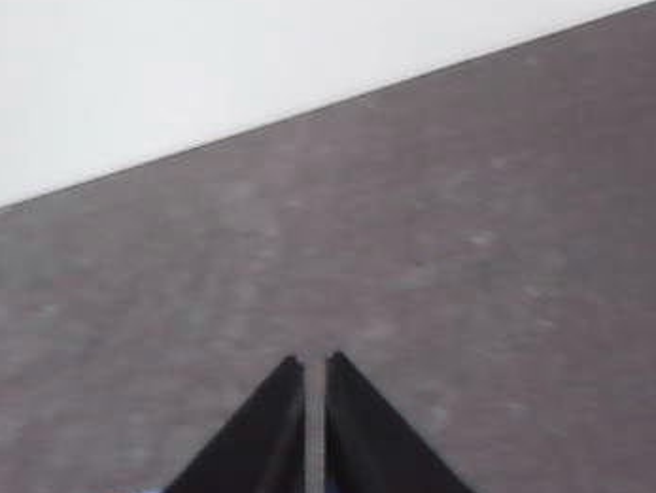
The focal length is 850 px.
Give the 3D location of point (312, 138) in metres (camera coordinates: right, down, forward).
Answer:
(-0.013, -0.092, 0.722)

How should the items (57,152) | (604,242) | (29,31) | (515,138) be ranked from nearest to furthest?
(604,242) < (515,138) < (29,31) < (57,152)

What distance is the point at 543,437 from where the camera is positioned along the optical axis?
1.226 ft

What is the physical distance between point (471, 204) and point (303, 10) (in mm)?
262

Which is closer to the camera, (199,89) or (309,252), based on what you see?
(309,252)

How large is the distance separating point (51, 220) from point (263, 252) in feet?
0.951

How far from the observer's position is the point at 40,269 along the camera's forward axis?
0.705 m

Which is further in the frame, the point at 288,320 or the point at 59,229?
the point at 59,229

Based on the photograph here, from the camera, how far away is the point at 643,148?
1.719ft

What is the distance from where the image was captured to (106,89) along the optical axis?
0.765 m

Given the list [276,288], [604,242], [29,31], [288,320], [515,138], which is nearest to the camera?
[604,242]

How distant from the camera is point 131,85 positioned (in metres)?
0.761

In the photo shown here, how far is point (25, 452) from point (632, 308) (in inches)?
13.60

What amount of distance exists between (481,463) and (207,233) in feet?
1.093

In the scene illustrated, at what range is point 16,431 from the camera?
0.525 m

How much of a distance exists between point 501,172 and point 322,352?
181mm

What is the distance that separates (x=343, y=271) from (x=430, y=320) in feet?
0.287

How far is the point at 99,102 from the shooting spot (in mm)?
774

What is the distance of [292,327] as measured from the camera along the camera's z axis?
50.8 cm

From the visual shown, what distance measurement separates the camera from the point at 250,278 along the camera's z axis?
0.571 m

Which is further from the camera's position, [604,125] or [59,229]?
[59,229]

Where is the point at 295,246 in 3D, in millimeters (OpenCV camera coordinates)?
(-22, 0, 582)

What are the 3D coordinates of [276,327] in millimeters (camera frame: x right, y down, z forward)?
(-31, 48, 514)
